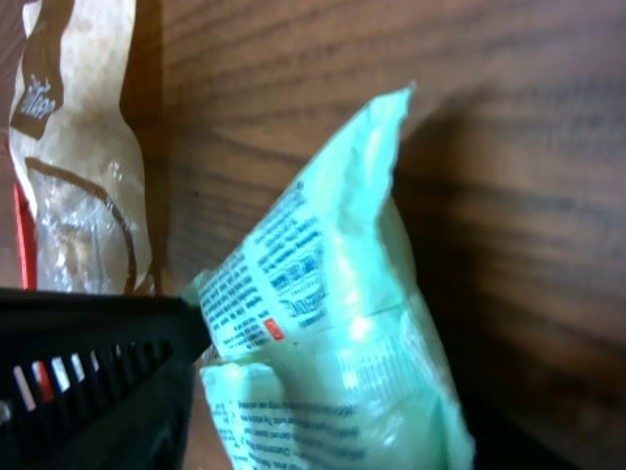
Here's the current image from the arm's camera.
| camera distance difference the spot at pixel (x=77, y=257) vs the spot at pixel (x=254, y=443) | 0.092 m. |
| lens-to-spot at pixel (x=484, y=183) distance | 0.083 m. |
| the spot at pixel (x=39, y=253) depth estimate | 0.212 m. |
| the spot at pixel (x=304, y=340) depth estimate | 0.085 m. |
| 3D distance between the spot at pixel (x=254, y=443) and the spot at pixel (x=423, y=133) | 0.081 m. |
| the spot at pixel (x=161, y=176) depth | 0.168 m. |
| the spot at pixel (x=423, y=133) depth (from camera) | 0.089 m. |
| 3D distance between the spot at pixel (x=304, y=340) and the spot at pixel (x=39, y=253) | 0.187 m. |
